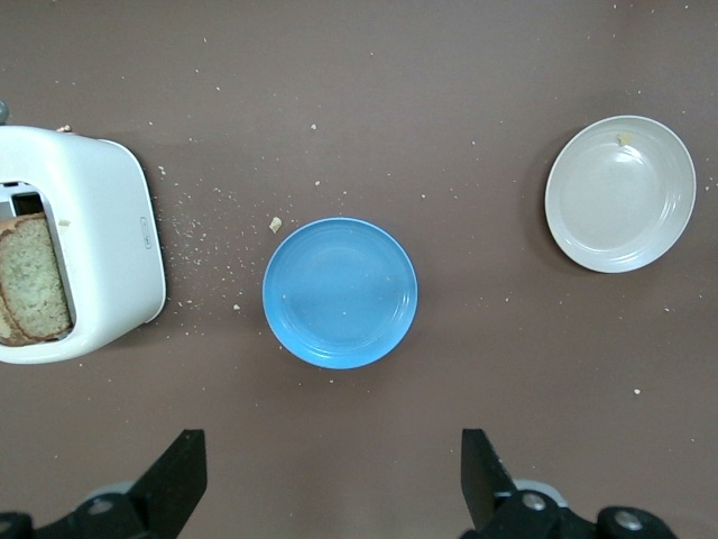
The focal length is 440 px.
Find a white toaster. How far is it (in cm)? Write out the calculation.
Pixel: (88, 184)
Edges: (83, 137), (83, 354)
Span in the image = 354 - 137 = 217 px
Actual span ≈ 21.8 cm
Distance = focal length · actual span / span in the image = 440 · 21.8 / 217 = 44.2 cm
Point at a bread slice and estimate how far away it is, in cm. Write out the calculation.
Pixel: (34, 302)
Edges: (35, 213), (35, 341)
Span in the image = 341 - 213 = 128 px
Actual span ≈ 12.3 cm
Distance = focal length · actual span / span in the image = 440 · 12.3 / 128 = 42.3 cm
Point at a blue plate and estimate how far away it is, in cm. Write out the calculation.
Pixel: (340, 292)
Edges: (263, 293), (416, 293)
Span in the image = 416 - 263 = 153 px
Actual span ≈ 19.8 cm
Distance = focal length · actual span / span in the image = 440 · 19.8 / 153 = 56.9 cm
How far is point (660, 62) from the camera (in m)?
0.546
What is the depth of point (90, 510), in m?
0.102
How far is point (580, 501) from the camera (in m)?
0.654
